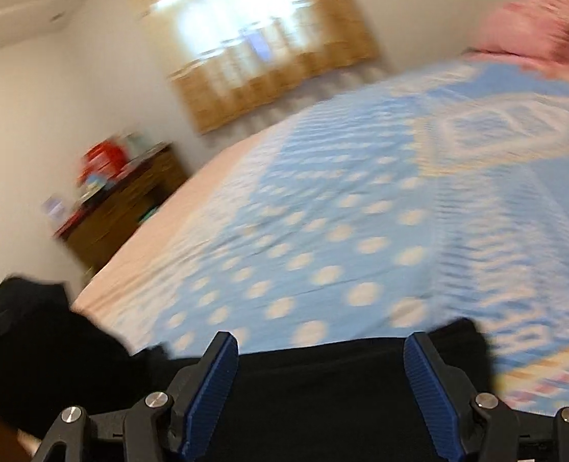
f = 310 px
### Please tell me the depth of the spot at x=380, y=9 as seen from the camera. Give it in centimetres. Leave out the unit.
169.7

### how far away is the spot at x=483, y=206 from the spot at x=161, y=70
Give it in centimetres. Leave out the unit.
277.8

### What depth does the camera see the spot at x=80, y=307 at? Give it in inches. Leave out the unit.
26.5

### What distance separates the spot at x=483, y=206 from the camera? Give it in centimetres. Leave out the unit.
27.2

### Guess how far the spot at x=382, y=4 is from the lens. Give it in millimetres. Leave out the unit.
1671

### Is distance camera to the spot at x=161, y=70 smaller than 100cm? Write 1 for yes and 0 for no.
0

